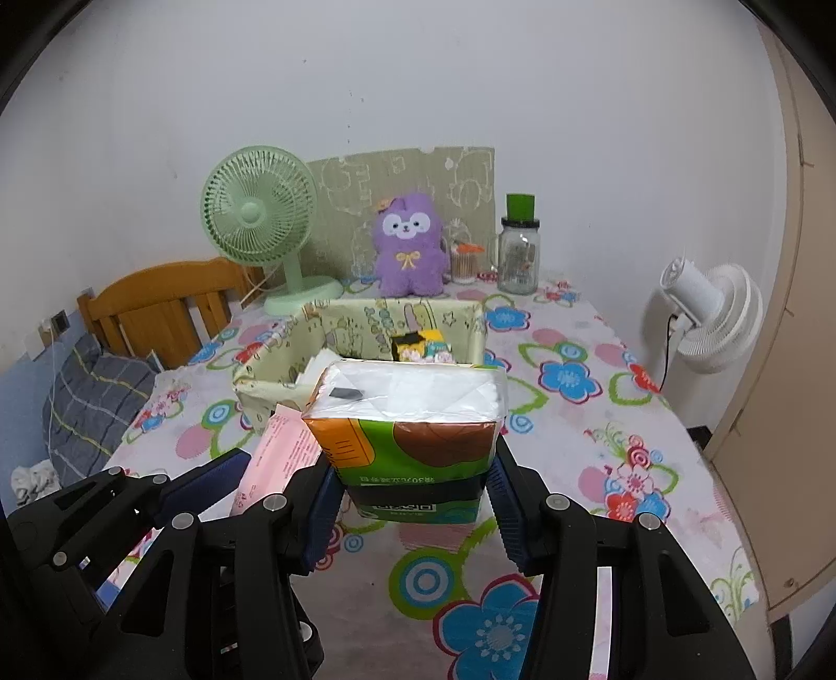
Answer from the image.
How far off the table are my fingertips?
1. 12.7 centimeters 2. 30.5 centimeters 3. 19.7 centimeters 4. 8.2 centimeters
1.
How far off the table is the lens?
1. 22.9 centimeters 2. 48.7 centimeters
1.
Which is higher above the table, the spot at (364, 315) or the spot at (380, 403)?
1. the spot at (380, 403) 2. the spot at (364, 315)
1.
